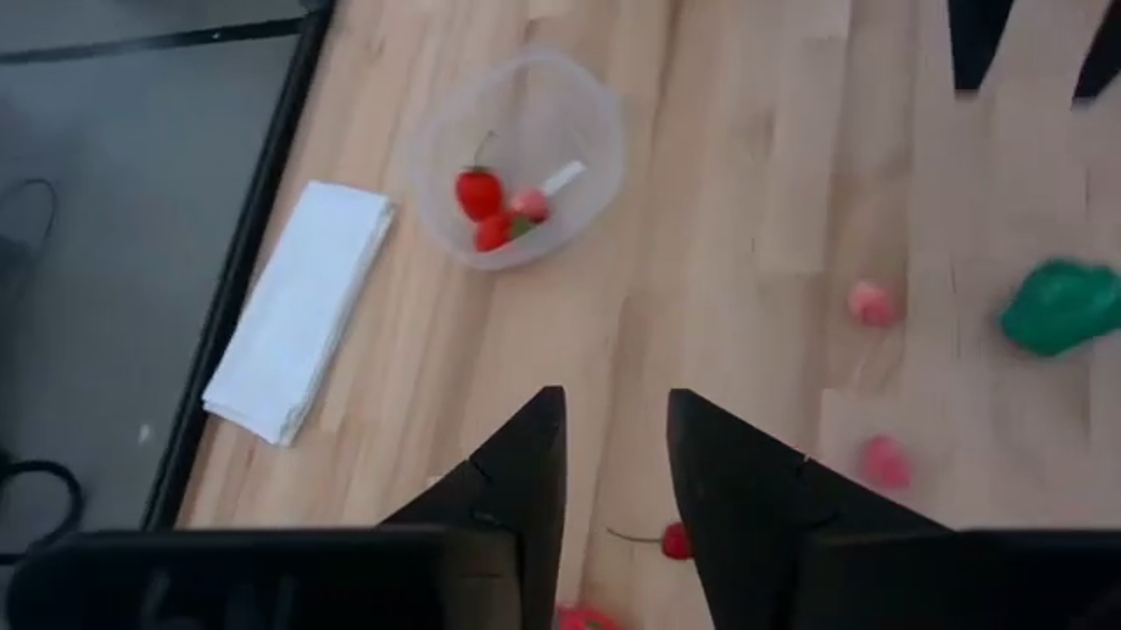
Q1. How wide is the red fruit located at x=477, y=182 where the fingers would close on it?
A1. Something like 37 mm.

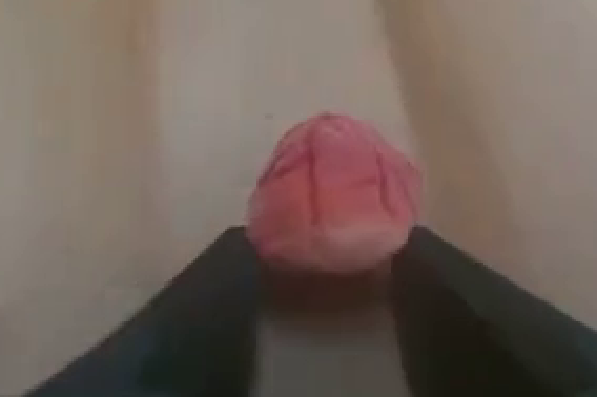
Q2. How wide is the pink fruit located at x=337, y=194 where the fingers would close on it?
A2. Something like 22 mm.

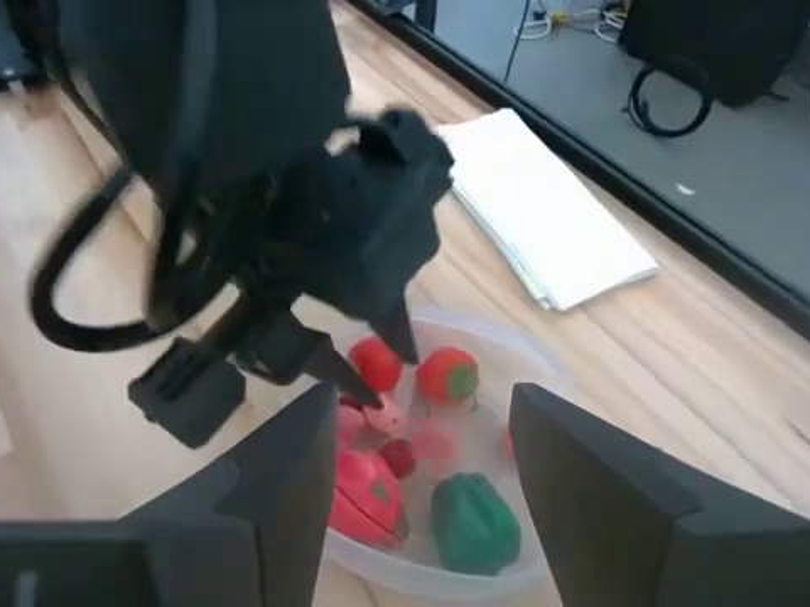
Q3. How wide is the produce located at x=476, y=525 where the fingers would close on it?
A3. Something like 47 mm.

